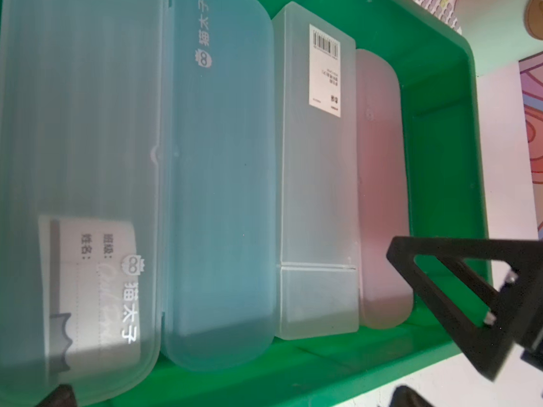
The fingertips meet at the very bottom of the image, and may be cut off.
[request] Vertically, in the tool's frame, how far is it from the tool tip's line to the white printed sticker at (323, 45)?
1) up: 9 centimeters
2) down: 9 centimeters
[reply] 1
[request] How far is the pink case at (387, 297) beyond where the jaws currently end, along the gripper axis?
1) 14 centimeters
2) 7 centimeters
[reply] 1
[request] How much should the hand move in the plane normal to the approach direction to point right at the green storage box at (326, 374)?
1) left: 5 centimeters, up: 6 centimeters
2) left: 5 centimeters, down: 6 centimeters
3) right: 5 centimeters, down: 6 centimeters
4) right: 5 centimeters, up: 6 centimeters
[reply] 3
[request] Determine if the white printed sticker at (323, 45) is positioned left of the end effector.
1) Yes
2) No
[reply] 2
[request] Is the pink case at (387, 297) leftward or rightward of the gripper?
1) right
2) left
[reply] 1
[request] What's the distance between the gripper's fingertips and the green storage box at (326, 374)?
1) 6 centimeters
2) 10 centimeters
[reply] 2
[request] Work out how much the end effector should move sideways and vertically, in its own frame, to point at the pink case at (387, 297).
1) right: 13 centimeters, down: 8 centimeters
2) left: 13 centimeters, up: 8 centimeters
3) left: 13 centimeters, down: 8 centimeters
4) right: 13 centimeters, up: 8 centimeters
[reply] 1
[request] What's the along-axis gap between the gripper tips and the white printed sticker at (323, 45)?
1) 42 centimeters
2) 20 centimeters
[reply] 2
